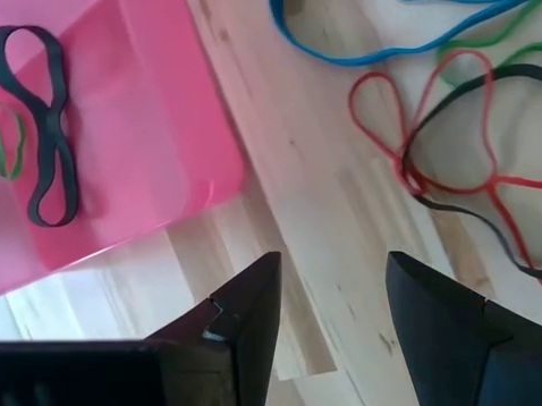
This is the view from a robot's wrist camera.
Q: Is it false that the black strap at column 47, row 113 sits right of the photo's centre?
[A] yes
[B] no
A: [A]
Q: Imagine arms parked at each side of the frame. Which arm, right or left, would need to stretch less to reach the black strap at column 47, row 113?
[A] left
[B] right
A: [A]
